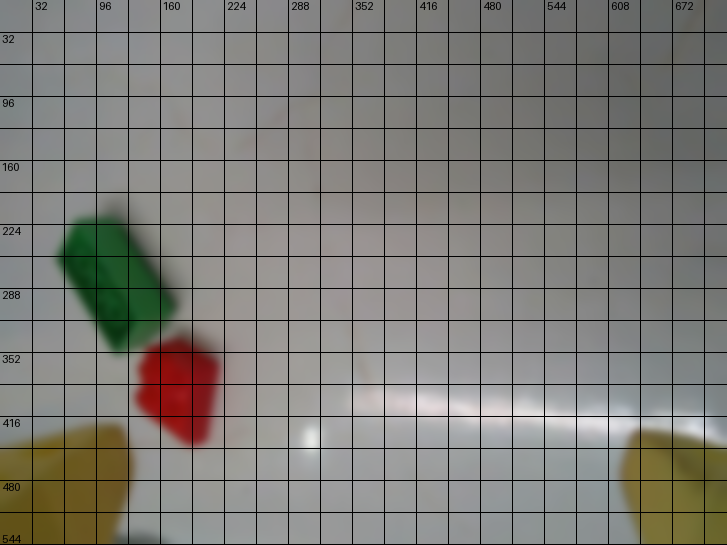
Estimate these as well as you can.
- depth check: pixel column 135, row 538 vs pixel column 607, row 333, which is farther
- Pixel column 135, row 538
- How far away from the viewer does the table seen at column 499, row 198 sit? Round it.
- 16 cm
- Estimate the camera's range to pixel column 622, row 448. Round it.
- 15 cm
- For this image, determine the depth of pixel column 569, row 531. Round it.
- 17 cm
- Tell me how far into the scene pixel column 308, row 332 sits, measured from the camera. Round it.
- 21 cm
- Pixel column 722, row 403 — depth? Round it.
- 14 cm
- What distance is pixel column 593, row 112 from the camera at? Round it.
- 14 cm
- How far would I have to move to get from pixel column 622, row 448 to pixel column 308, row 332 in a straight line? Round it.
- 12 cm
